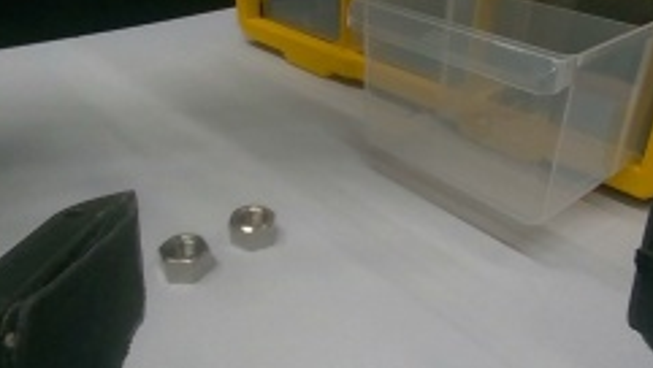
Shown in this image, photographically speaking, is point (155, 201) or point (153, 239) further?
point (155, 201)

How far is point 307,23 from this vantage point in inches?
19.49

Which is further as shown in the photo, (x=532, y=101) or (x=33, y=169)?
(x=33, y=169)

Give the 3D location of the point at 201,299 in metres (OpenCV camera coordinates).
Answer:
(-0.053, 0.049, 0.251)

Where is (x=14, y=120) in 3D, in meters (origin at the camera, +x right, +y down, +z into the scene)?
(-0.217, -0.044, 0.409)

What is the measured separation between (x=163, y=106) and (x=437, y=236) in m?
0.238

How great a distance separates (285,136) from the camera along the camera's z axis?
38.7cm

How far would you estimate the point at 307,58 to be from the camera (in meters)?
0.488

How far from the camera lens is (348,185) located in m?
0.332

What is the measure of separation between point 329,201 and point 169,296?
0.103 m

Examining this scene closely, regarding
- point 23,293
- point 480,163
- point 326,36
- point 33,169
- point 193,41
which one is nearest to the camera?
point 23,293

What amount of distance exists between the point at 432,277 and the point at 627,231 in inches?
4.33

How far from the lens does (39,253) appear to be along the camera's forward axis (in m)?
0.072

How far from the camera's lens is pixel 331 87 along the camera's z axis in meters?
0.462

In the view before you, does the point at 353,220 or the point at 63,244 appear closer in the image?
the point at 63,244

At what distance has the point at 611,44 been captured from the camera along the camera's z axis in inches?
9.07

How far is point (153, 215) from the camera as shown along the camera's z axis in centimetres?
30.7

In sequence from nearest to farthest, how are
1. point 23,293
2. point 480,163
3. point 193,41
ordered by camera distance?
point 23,293
point 480,163
point 193,41

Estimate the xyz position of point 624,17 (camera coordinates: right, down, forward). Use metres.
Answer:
(0.152, -0.085, 0.301)

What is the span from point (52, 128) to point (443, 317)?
0.968ft

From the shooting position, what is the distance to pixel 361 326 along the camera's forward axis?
0.237 metres

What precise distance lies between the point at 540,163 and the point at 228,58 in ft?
1.115

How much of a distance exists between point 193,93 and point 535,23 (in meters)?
0.258
